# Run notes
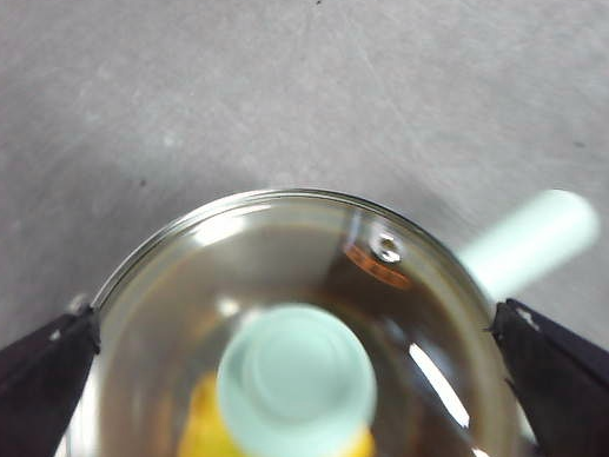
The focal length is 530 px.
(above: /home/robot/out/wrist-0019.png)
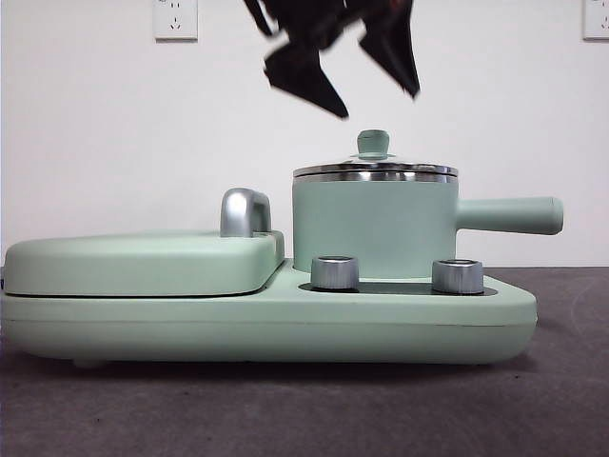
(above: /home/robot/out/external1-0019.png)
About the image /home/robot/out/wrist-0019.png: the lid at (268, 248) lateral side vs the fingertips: left
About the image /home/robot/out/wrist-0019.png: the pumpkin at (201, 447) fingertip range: 4 inches
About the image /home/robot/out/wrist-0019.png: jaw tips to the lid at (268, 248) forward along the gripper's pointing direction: 3 inches
